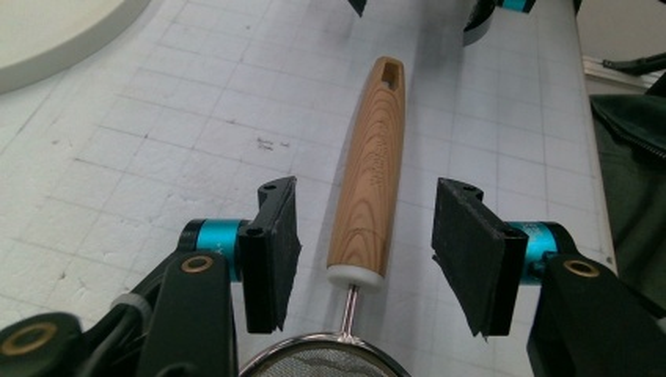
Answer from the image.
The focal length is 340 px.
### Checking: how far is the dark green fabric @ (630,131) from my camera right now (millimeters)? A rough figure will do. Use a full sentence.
In this image, the depth of the dark green fabric @ (630,131) is roughly 284 millimeters.

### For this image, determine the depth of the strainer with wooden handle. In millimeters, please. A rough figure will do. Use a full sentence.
In this image, the depth of the strainer with wooden handle is roughly 118 millimeters.

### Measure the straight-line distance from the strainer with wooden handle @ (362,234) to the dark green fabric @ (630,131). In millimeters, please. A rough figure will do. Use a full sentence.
In the real scene, the strainer with wooden handle @ (362,234) and the dark green fabric @ (630,131) are separated by 298 millimeters, point to point.

